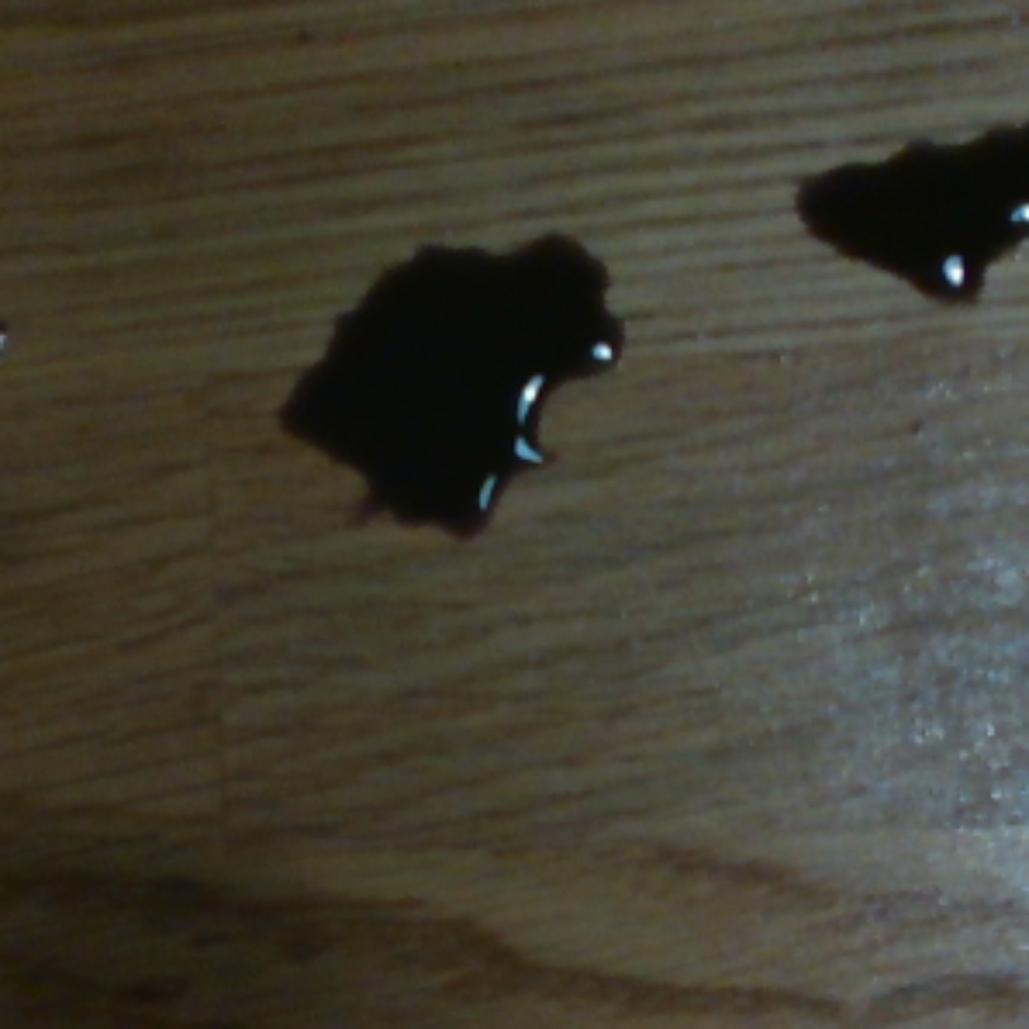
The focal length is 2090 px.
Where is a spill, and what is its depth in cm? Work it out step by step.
Pixel: (426, 391)
Edges: (363, 475), (575, 244)
Size in pixels = sqrt((575 - 363)^2 + (475 - 244)^2) = 314 px
Actual size ≈ 3.4 cm
Distance from the camera = focal length * actual size / size in pixels = 2090 * 3.4 / 314 = 22.6 cm
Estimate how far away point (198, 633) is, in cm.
22.5
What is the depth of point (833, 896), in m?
0.223
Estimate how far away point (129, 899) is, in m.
0.224
